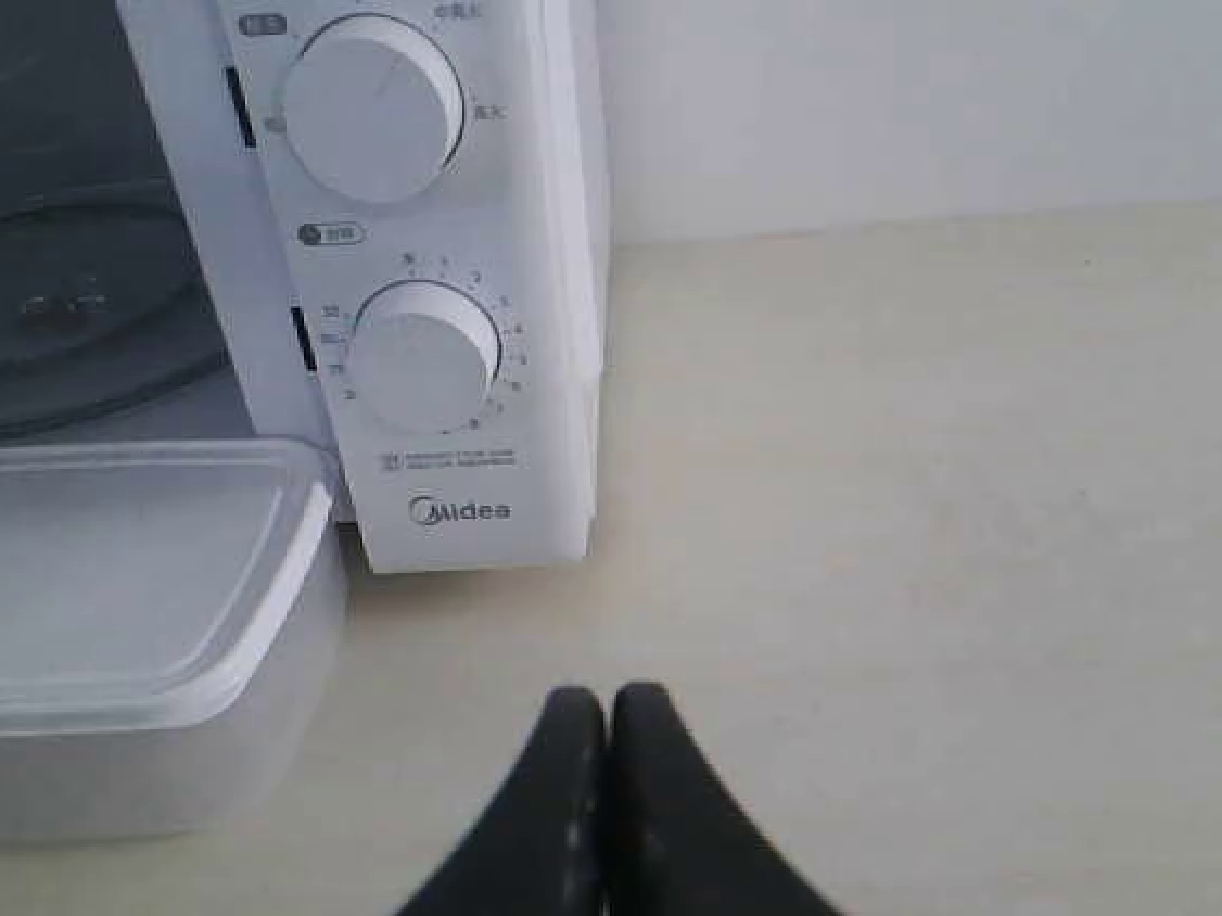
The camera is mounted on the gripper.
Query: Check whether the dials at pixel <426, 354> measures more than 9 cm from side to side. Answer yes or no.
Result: no
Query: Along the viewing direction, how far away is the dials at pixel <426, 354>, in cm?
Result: Somewhere near 32.6 cm.
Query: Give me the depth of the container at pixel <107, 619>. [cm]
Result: Maybe 31.2 cm.
